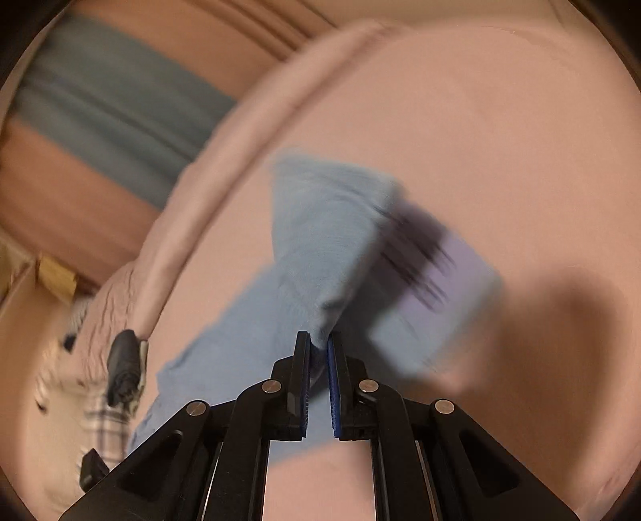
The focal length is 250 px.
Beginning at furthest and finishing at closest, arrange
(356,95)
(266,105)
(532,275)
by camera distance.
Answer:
(266,105)
(356,95)
(532,275)

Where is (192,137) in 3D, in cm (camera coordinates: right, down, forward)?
(-66.6, -70.2, 103.5)

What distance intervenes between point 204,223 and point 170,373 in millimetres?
375

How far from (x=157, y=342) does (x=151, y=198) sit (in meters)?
0.957

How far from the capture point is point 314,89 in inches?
18.25

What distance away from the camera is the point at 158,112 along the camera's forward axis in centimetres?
88.0

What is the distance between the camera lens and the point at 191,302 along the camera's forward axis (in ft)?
1.443

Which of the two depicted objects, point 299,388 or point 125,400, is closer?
point 299,388

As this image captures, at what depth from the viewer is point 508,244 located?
112 millimetres

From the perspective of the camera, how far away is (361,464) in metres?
0.111

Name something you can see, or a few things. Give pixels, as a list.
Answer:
- purple label [449,289]

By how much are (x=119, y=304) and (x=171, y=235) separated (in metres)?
0.717

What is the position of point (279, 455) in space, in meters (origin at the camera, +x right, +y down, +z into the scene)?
(-0.031, 0.136, 0.147)

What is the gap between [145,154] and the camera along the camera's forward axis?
3.194 ft

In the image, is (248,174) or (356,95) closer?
(356,95)

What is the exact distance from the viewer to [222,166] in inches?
20.84

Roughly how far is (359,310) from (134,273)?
1362 millimetres

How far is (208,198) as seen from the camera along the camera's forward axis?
54.8 cm
